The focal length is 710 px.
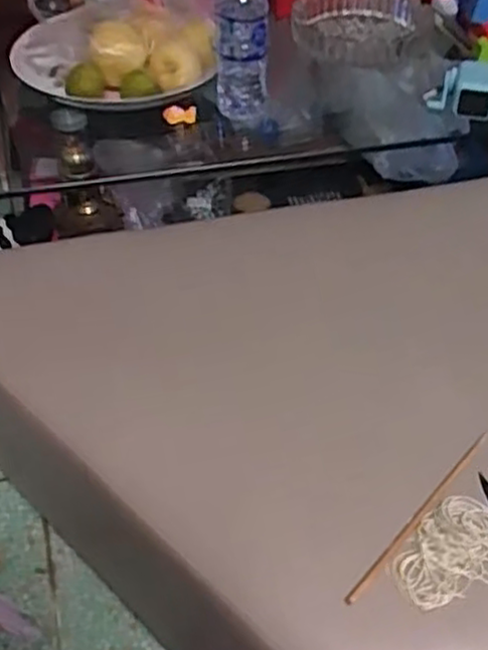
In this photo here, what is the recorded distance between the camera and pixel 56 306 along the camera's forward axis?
1.016 m

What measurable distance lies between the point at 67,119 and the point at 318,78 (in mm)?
641

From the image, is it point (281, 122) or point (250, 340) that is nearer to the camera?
point (250, 340)

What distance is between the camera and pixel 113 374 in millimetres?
1070

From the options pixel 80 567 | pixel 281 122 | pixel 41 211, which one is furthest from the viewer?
pixel 281 122

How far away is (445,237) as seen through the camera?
103.2 cm

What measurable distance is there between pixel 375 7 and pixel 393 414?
675 millimetres

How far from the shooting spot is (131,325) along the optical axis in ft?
3.430

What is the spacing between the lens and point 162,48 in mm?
1022

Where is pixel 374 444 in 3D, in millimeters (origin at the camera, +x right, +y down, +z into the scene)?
(201, 185, 1077)

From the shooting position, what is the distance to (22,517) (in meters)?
1.037

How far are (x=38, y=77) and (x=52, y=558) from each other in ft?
2.309

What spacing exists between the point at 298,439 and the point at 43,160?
0.822 metres

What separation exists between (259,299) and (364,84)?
0.612 m

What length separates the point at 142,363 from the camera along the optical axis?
3.482ft

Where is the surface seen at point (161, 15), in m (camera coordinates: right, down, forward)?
(-0.110, -0.417, 1.039)

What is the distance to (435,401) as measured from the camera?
106.8 cm

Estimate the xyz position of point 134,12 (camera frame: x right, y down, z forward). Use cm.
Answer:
(-14.7, -41.9, 103.6)

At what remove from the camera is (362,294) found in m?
1.048

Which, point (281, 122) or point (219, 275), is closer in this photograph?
point (219, 275)

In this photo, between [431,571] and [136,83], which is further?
[136,83]

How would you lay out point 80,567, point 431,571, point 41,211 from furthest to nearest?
point 41,211 > point 80,567 > point 431,571

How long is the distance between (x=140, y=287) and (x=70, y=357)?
0.503ft
